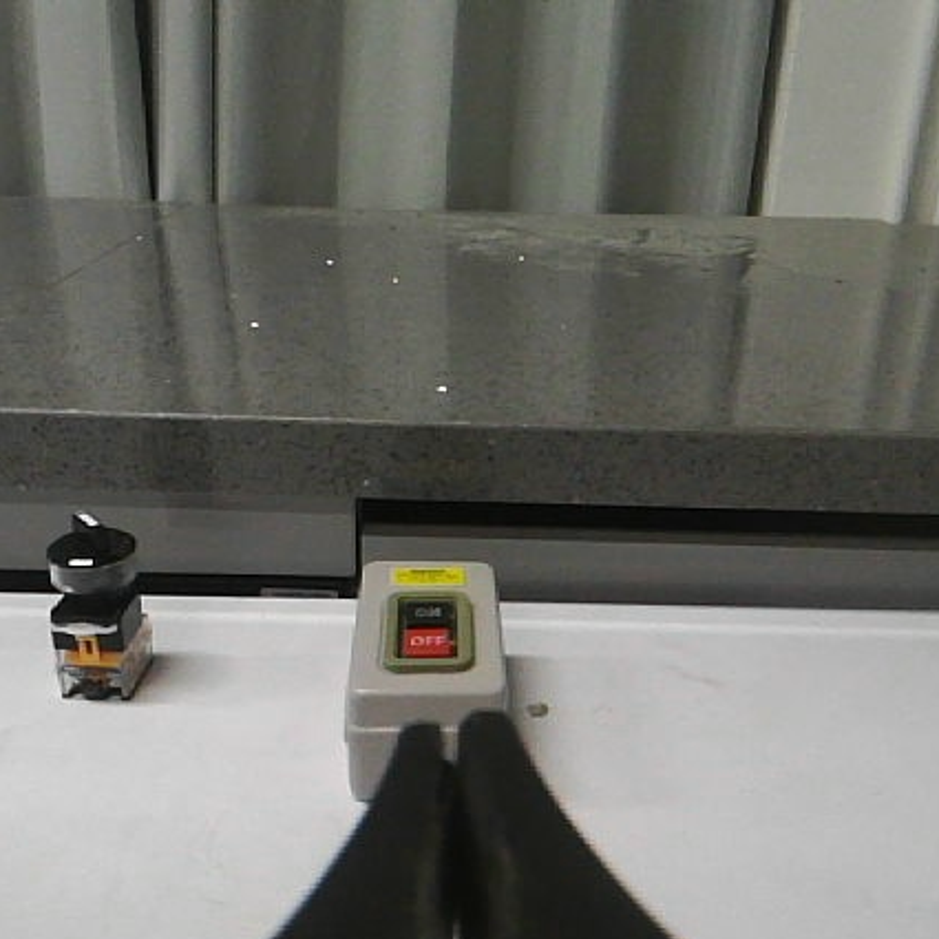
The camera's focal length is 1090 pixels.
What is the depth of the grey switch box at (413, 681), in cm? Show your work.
True size ~ 5.7 cm
Opposite edges: (347, 681), (509, 681)
Size in pixels = 509 - 347 = 162 px
Depth = focal length * true size / size in pixels = 1090 * 5.7 / 162 = 38.4 cm
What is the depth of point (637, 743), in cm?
43.6
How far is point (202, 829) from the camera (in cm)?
38.4
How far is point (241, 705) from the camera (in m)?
0.454
